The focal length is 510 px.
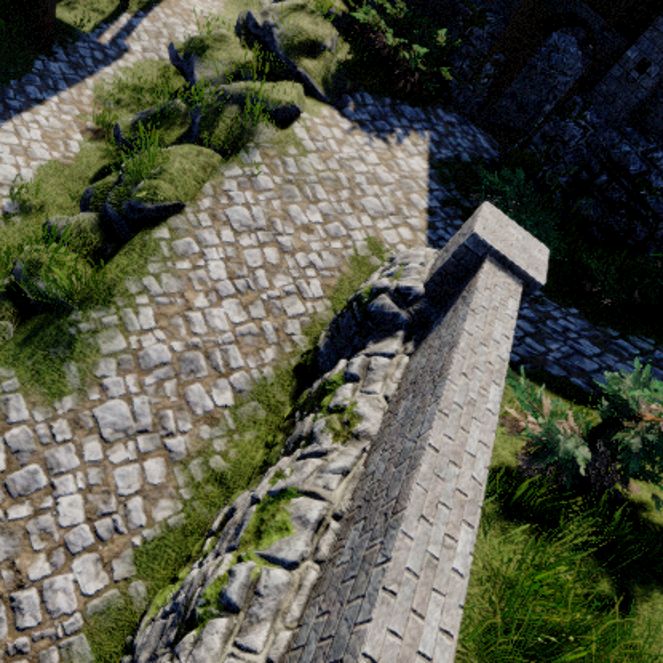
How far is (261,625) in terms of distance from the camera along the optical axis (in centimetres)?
322

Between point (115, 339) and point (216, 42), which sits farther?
point (216, 42)

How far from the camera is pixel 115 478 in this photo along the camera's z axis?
565cm

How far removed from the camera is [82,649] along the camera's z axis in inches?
183

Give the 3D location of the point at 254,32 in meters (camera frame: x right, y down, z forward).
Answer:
(-1.82, -6.69, 12.48)

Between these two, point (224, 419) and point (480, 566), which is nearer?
point (480, 566)

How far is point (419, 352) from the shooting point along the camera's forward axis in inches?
220

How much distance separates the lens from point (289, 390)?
23.5ft

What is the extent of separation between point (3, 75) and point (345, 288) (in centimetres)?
850

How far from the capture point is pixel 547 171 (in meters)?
12.7

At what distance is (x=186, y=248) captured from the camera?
7762 millimetres

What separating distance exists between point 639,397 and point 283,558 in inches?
140

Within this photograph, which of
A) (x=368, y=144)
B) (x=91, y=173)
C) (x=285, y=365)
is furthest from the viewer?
(x=368, y=144)

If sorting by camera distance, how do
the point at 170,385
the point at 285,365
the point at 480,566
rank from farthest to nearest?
the point at 285,365 > the point at 170,385 > the point at 480,566

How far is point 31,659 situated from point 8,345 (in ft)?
11.6

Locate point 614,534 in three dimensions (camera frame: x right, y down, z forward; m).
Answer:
(2.32, 1.70, 4.27)

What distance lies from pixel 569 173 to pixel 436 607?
11820 mm

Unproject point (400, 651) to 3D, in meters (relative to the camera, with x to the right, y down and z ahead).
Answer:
(0.34, 1.60, 2.41)

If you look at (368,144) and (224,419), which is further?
(368,144)

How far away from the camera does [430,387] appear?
4.35 m

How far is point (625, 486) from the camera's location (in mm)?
4903

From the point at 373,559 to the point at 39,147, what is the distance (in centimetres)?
1015

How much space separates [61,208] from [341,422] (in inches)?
277
